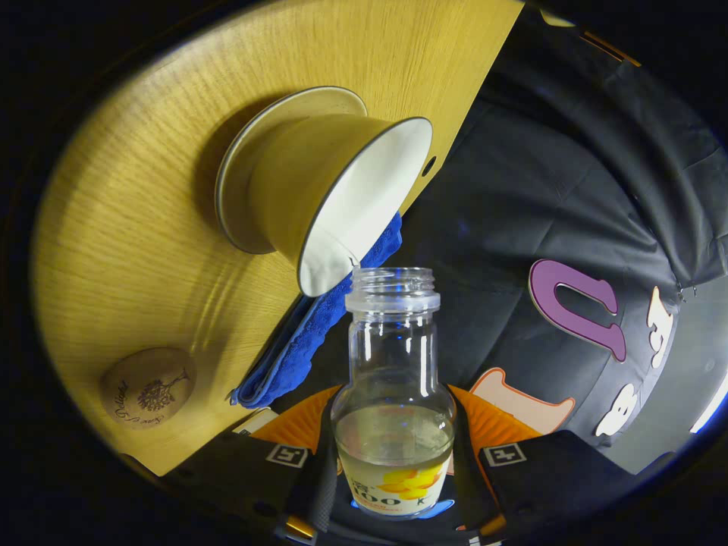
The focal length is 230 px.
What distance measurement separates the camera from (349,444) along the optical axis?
0.076m

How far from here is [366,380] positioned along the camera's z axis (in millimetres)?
96

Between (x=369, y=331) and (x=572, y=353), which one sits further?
(x=572, y=353)

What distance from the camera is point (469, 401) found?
9.4 centimetres

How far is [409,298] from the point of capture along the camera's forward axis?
9.3cm

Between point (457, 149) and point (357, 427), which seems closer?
point (357, 427)

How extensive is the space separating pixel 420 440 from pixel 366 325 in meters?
0.066

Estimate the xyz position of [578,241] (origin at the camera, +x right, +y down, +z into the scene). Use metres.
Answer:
(0.571, -0.120, 0.401)

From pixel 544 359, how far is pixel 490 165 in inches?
23.62

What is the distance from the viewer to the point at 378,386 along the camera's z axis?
93mm

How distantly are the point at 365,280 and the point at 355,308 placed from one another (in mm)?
14

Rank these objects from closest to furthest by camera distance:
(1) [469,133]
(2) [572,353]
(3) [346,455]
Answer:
1. (3) [346,455]
2. (2) [572,353]
3. (1) [469,133]

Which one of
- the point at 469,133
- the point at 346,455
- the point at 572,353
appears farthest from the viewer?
the point at 469,133

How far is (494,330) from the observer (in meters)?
0.440

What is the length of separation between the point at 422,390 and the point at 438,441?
0.105ft

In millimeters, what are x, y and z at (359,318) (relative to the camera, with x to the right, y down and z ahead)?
(-2, 22, 98)

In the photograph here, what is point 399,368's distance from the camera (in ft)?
0.305

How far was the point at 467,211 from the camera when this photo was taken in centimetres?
54.9

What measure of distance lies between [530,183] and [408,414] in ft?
2.165

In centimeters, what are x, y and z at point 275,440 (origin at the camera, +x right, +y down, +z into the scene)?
(-4.3, 7.8, 6.4)

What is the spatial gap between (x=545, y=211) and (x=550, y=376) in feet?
1.629

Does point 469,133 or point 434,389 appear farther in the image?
point 469,133

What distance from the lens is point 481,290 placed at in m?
0.486
